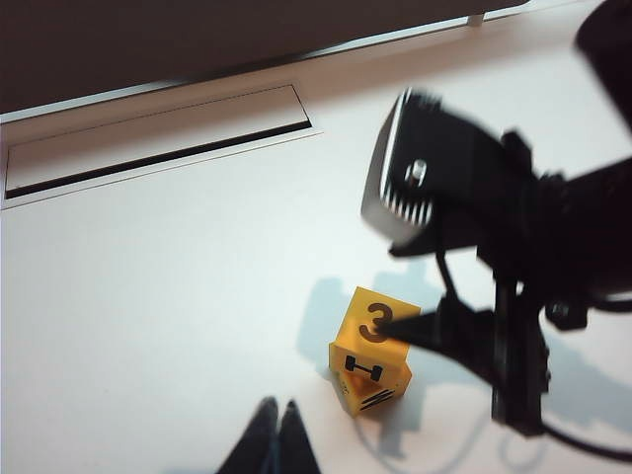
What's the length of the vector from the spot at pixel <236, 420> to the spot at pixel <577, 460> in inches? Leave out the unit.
11.0
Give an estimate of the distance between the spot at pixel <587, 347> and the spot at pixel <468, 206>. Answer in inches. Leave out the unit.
11.5
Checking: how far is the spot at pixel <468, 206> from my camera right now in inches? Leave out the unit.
8.3
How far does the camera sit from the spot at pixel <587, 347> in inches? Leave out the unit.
16.4
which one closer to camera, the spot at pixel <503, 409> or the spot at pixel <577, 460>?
spot at pixel <503, 409>
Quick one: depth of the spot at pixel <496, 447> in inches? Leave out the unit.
14.5
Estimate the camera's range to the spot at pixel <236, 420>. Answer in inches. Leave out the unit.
15.1
